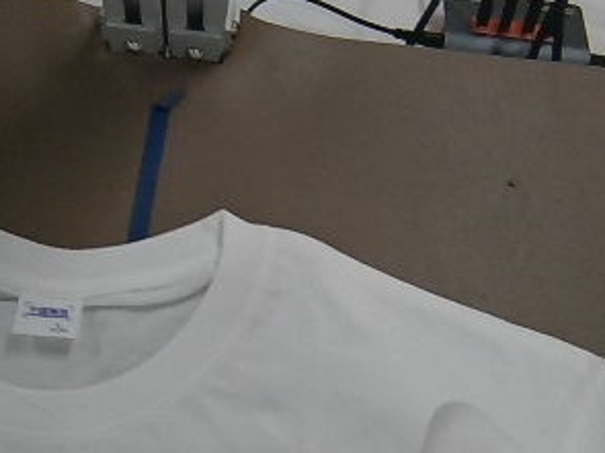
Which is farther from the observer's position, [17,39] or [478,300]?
[17,39]

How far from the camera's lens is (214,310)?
0.45 metres

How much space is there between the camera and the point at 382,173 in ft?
1.64

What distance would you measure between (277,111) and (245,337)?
0.423 feet

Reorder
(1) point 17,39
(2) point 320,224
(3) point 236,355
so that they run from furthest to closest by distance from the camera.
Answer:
(1) point 17,39 → (2) point 320,224 → (3) point 236,355

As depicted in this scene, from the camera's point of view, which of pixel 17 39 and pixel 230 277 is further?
pixel 17 39

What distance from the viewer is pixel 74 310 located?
44.4 cm

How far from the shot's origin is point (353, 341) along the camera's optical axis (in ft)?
1.49

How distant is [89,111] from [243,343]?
0.15 m

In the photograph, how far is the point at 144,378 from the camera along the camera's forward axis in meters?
0.43

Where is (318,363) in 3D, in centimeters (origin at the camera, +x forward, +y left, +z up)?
(44.7, -0.8, -6.5)

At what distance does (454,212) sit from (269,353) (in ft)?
0.40

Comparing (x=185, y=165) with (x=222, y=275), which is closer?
(x=222, y=275)

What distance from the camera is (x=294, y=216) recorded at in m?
0.48

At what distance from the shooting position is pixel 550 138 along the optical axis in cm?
51.8

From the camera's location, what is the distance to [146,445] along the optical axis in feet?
1.38

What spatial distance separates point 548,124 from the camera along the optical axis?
0.52 m

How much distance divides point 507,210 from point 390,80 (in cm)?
9.5

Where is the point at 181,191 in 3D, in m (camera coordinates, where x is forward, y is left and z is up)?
(0.483, 0.062, 0.018)

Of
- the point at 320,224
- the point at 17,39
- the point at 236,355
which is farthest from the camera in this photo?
the point at 17,39

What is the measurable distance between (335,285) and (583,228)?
13.2 centimetres

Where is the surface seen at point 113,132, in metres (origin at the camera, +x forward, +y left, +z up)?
(0.495, 0.098, 0.049)

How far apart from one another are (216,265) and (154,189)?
0.176 ft
